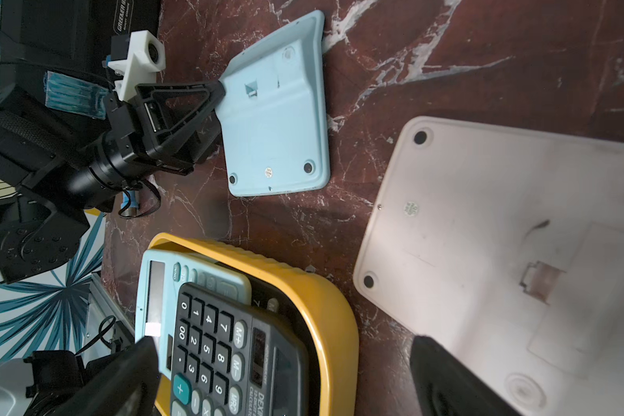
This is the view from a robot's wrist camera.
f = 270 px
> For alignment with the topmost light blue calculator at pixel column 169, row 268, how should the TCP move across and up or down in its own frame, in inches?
left 4.7 in, down 3.9 in
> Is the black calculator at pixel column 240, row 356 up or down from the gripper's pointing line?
down
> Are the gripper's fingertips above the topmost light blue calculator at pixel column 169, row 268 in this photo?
no
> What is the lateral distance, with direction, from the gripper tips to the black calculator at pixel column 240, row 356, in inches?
left 1.2 in
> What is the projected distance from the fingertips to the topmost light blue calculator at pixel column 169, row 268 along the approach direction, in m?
approximately 0.155 m
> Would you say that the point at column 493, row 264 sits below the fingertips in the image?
no
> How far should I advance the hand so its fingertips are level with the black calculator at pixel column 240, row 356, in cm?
approximately 5.9 cm
